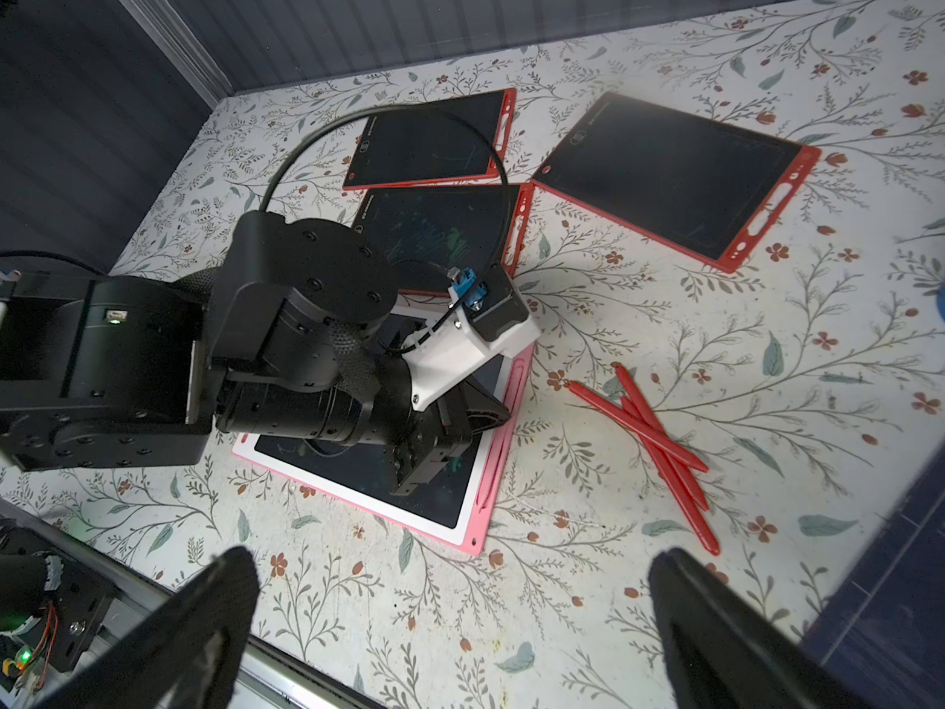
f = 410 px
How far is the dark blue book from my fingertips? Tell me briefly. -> 29.5 centimeters from the fingertips.
